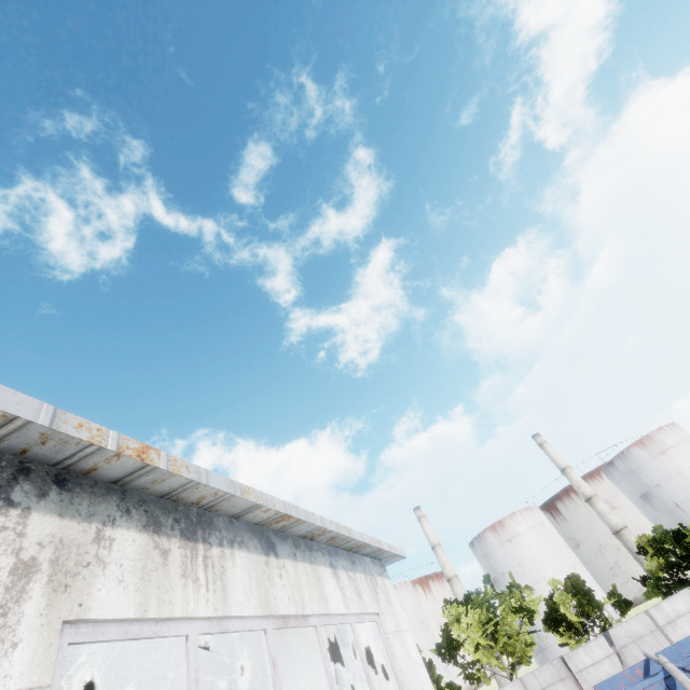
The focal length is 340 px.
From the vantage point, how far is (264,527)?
14.9ft

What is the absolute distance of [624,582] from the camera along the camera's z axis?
71312 mm

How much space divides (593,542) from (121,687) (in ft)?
321

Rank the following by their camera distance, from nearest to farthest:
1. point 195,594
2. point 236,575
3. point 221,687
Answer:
point 195,594 < point 236,575 < point 221,687

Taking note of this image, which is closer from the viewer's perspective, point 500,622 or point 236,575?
point 236,575

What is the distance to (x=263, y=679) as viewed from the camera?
739 centimetres

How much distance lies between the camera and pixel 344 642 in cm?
715

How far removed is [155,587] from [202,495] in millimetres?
848

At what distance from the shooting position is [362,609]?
18.6ft

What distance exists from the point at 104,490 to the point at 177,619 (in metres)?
1.22

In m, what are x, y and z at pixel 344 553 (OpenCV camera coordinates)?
(-0.01, 3.79, 6.27)

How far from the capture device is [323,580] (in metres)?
5.11

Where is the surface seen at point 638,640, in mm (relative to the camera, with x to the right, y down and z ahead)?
(18335, 18470, 21531)

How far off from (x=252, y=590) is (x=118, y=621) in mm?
1566

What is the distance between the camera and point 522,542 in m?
50.3

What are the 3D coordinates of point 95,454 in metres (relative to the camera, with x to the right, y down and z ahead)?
(-1.90, 0.84, 2.63)

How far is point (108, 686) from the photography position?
8.75 metres

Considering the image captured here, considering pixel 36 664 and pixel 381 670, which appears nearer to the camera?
pixel 36 664

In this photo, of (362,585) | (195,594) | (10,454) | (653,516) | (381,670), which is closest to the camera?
(10,454)

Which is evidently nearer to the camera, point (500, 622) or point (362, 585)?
point (362, 585)

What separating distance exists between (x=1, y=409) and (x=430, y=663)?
3902cm

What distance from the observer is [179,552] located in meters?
3.16

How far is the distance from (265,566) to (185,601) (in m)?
1.33
